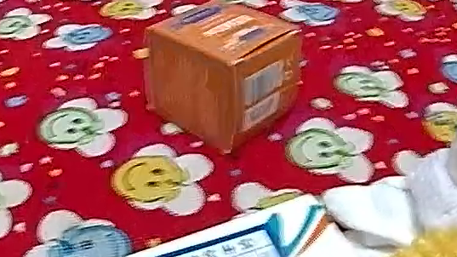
Question: How far should the jaws open to grab the orange box in millimetres? Number only.
Answer: 66

